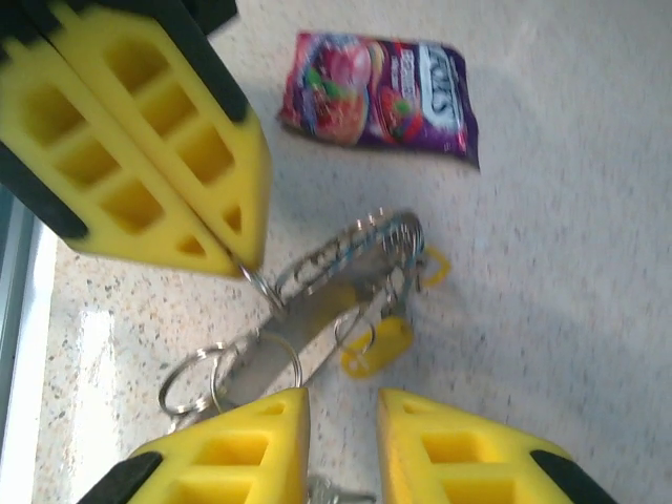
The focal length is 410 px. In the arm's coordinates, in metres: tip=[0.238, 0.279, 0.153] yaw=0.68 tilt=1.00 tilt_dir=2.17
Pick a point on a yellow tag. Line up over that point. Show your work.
Yellow tag: at (378, 347)
Going straight down, the gripper lands at: (308, 459)
Gap right in the image ~ 0.040 m
Gap up in the image ~ 0.062 m
Image right, in the arm's axes = (cos(yaw), sin(yaw)) = (cos(0.68), sin(0.68)) = (0.778, 0.629)
Image up, in the arm's axes = (-sin(yaw), cos(yaw)) = (-0.629, 0.778)
Move = gap right * image right + gap up * image up = 0.040 * (0.778, 0.629) + 0.062 * (-0.629, 0.778) = (-0.008, 0.073) m
Goal = tip + move = (0.238, 0.279) + (-0.008, 0.073) = (0.230, 0.352) m
Distance to move = sqrt((-0.008)**2 + 0.073**2) = 0.073 m
Already lined up (within 0.02 m)? 0.073 >= 0.02, so no
